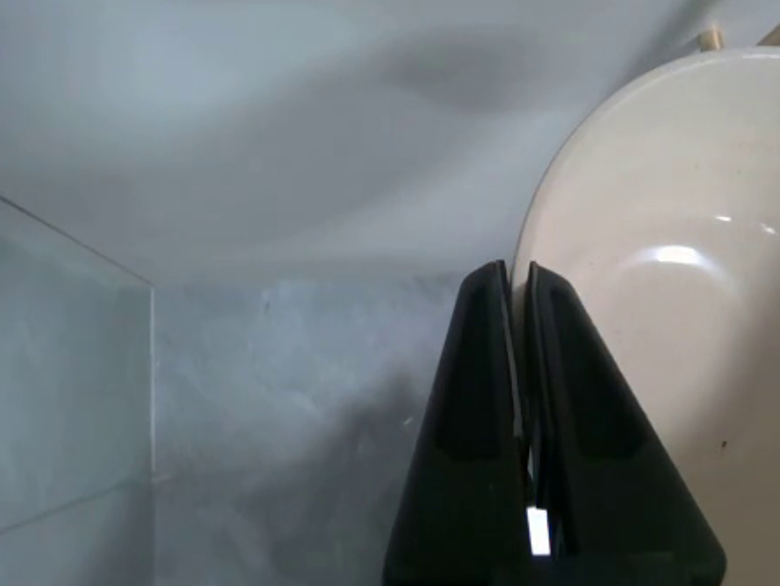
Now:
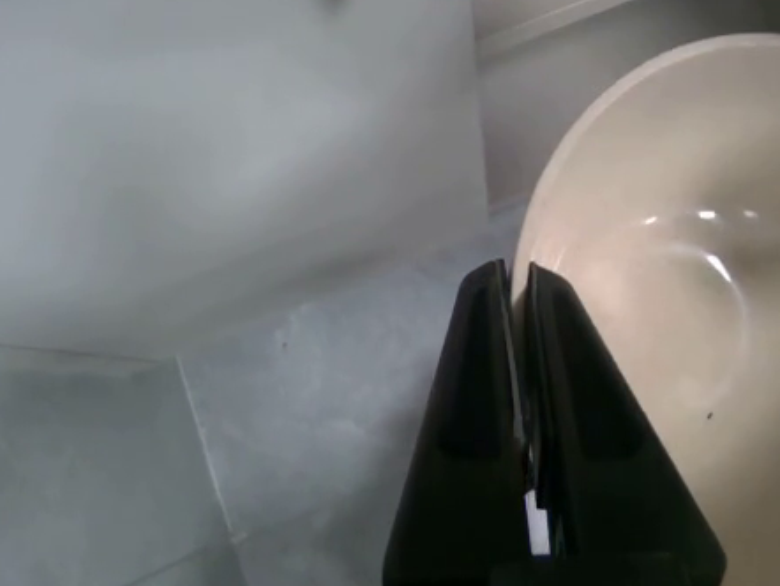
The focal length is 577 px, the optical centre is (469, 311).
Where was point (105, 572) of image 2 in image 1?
[59, 485]
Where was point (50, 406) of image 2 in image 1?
[56, 305]
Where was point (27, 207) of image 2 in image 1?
[250, 162]
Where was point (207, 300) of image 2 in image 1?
[259, 257]
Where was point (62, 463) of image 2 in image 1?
[53, 365]
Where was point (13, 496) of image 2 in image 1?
[14, 389]
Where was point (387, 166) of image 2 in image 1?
[496, 213]
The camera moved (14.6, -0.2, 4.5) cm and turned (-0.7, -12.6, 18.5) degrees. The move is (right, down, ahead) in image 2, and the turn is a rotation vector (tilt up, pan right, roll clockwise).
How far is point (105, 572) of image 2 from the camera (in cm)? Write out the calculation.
Same point in image 1: (59, 485)
Lens distortion: small
Corrected for the turn = (59, 485) rotated by (0.7, 12.6, -18.5) degrees = (289, 548)
Shift in x = 289 - 105 = 184 px
Pixels from centre = 289 - 469 = -180 px
Depth = (focal length * move right - pixels from centre * move ahead) / shift = (577 * 14.6 - (-180) * 4.5) / 184 = (8424.2 - (-810)) / 184 = 9234.2 / 184 = 50.2 cm
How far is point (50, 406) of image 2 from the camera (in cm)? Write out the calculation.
Same point in image 1: (56, 305)
Lens distortion: small
Corrected for the turn = (56, 305) rotated by (0.7, 12.6, -18.5) degrees = (238, 396)
Shift in x = 238 - 50 = 188 px
Pixels from centre = 238 - 469 = -231 px
Depth = (focal length * move right - pixels from centre * move ahead) / shift = (577 * 14.6 - (-231) * 4.5) / 188 = (8424.2 - (-1039.5)) / 188 = 9463.7 / 188 = 50.3 cm
